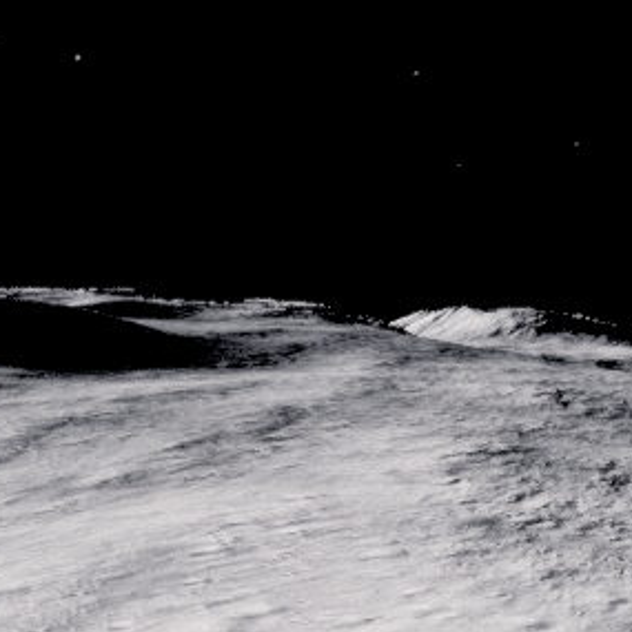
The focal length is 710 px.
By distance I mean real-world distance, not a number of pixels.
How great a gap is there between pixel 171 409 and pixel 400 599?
48.5m

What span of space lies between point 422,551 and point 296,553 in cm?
433

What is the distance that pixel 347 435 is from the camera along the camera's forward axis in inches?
2091

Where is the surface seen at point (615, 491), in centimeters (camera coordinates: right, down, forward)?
(1521, 894, 3627)

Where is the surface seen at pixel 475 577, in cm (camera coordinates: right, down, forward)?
(455, 745, 2047)

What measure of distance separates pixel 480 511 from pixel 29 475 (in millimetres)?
27370

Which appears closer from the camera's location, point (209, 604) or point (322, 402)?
point (209, 604)

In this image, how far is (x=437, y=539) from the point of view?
26.0m

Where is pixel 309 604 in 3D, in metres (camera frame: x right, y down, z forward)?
(-0.16, 7.45, 18.70)

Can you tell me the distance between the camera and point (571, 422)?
198 feet

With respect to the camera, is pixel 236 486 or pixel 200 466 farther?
pixel 200 466

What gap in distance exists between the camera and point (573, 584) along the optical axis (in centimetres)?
1943

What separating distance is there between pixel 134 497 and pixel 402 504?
13911 millimetres

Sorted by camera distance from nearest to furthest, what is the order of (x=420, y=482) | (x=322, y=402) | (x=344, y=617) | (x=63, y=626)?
1. (x=344, y=617)
2. (x=63, y=626)
3. (x=420, y=482)
4. (x=322, y=402)

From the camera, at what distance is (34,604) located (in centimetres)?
2158

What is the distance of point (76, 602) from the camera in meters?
21.3

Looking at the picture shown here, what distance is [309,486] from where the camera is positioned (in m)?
37.6

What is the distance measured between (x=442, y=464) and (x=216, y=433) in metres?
18.7

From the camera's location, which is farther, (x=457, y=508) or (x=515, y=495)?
(x=515, y=495)

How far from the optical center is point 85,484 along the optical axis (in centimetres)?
4072

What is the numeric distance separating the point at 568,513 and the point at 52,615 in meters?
20.9

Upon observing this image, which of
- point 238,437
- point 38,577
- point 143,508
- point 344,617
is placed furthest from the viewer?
point 238,437

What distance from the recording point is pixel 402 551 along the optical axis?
24.5m
